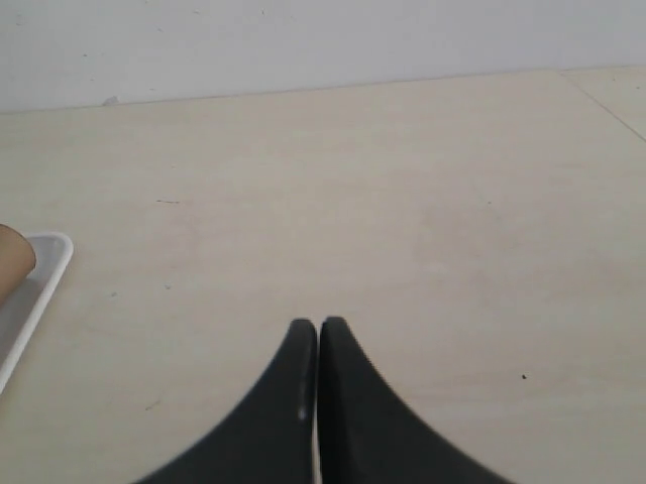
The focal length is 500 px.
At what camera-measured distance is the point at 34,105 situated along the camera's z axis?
2.144ft

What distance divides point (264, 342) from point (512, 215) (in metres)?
0.234

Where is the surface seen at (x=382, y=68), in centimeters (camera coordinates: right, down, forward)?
(7.9, -20.0, 65.2)

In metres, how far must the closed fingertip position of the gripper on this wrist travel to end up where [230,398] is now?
0.197

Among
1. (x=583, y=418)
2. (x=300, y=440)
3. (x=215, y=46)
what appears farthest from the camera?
(x=215, y=46)

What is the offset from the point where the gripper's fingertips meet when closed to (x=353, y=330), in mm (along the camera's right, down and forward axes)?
(22, 41, 210)

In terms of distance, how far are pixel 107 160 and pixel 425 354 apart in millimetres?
404

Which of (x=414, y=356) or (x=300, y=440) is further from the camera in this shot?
(x=414, y=356)

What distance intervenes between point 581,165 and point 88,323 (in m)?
0.445

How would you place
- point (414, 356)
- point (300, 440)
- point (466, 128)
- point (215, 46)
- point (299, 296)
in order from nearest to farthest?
point (300, 440), point (414, 356), point (299, 296), point (466, 128), point (215, 46)

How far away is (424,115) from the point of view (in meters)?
0.584

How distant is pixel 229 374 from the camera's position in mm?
309

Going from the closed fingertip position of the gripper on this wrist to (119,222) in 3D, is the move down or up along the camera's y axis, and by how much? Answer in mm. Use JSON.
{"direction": "up", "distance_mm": 31}

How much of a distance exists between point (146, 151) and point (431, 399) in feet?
1.351

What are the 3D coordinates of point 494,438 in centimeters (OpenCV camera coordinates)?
(9.1, 11.5, 26.6)

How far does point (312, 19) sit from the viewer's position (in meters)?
0.608

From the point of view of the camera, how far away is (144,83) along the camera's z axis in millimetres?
645

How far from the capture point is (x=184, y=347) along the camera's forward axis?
329 millimetres

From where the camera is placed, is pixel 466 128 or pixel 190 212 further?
pixel 466 128

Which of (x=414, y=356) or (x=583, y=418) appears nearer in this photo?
(x=583, y=418)

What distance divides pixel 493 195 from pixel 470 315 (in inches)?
5.87

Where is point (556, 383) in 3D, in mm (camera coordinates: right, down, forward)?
(136, 94, 290)

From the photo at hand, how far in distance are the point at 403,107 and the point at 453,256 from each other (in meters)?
0.278

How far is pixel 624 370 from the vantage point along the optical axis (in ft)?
0.963

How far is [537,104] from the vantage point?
58.8 cm

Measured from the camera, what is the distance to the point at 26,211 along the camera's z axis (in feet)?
1.546

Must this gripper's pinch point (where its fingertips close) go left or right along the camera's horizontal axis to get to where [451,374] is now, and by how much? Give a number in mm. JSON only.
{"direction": "right", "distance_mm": 78}
